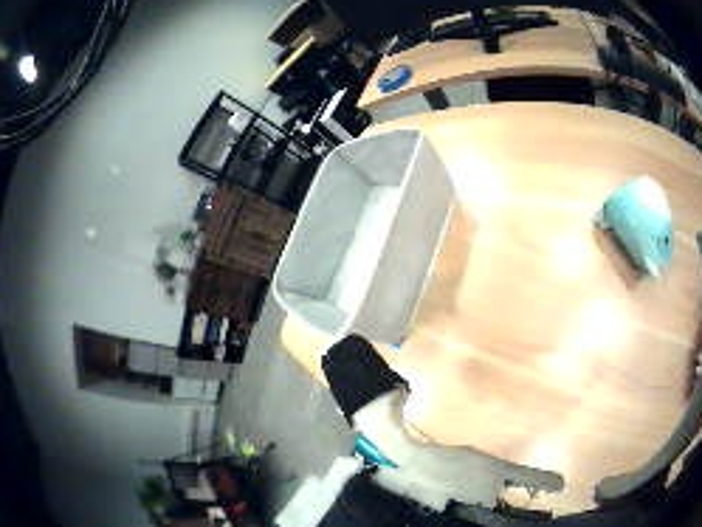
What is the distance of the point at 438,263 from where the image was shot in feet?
1.200

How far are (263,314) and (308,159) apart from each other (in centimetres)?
206.3

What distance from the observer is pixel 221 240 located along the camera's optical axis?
6.118 ft

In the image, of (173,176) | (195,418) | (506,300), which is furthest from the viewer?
(195,418)

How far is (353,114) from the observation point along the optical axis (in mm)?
2023

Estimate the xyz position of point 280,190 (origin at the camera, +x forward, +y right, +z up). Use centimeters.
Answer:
(266.5, -93.0, 97.4)

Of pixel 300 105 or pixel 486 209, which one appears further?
pixel 300 105

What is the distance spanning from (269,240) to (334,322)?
207.9cm

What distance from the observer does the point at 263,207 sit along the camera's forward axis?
2.095 meters

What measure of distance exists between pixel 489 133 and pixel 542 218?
0.747 feet

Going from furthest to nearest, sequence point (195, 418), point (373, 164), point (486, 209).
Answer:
1. point (195, 418)
2. point (373, 164)
3. point (486, 209)

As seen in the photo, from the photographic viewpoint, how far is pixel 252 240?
208.2 cm

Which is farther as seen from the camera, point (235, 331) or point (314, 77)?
point (235, 331)

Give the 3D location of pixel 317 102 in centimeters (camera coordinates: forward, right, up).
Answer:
(214.8, -40.1, 191.0)

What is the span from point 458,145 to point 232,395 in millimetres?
3349

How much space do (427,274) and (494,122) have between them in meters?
0.376

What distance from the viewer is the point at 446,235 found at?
0.370m

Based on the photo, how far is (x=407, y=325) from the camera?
35.7cm

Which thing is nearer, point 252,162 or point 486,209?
point 486,209

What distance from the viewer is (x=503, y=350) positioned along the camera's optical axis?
0.819ft

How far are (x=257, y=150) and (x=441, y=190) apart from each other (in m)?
2.634

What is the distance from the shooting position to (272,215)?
7.140 feet

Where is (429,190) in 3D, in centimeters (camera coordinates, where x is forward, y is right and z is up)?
(30.7, 12.1, 11.3)
